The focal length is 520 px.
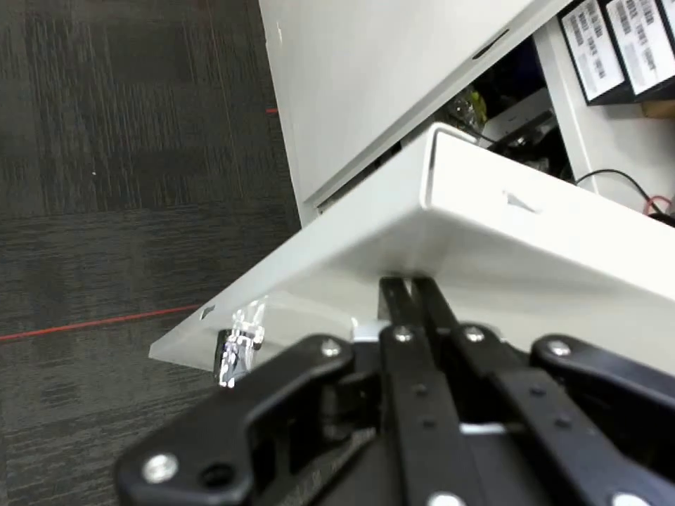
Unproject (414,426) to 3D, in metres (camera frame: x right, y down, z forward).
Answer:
(0.013, 0.029, 0.088)

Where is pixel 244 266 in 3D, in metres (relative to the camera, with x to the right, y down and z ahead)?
(-0.214, 0.031, 1.170)

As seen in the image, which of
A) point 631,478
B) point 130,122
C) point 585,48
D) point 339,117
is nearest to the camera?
point 631,478

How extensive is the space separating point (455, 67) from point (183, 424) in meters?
0.626

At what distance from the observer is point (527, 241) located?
0.433 feet

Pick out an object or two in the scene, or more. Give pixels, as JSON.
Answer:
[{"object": "handle", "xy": [238, 349]}]

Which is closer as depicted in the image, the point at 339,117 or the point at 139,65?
the point at 339,117

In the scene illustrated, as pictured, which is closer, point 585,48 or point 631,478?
point 631,478

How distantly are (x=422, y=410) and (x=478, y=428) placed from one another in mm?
13

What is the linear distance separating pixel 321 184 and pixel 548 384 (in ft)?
3.216

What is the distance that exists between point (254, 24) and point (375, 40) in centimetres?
63.4

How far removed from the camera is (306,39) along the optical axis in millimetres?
1058

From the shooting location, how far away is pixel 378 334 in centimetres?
13.6

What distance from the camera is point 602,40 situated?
0.596 meters

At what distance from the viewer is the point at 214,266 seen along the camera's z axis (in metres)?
1.143

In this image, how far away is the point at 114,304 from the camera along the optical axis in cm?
104.0

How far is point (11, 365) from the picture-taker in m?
0.944

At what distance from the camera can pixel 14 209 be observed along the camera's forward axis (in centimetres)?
100.4
